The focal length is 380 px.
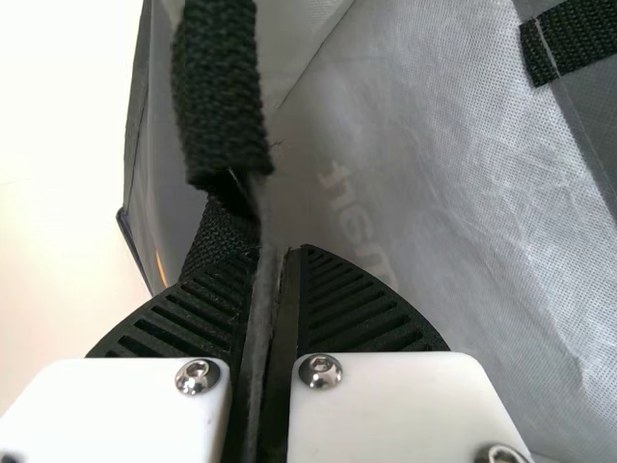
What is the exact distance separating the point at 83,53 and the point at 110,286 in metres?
0.271

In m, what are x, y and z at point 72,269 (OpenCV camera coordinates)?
(-0.234, 0.038, 0.372)

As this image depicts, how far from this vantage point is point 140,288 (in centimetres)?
39.7

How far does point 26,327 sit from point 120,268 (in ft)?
0.306

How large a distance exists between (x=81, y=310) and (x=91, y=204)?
0.360 ft

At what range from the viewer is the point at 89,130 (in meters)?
0.413

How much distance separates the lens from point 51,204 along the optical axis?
1.235 feet

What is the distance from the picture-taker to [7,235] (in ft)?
1.153

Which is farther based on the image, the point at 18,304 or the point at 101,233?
the point at 101,233

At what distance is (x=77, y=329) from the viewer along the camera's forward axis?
1.183 feet

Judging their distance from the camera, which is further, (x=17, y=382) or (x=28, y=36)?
(x=28, y=36)

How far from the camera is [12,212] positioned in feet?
1.174

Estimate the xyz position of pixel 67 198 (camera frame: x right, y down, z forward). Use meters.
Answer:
(-0.247, -0.034, 0.385)

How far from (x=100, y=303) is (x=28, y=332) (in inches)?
2.44

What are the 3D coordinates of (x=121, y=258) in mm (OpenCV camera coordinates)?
(-197, 30, 397)

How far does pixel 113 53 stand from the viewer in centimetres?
44.9

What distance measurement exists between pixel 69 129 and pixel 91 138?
0.021 m

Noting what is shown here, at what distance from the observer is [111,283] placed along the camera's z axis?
0.386 m

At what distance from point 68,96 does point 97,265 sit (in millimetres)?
190

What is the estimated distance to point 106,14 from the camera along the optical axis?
45.6cm

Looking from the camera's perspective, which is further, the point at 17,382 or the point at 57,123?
the point at 57,123
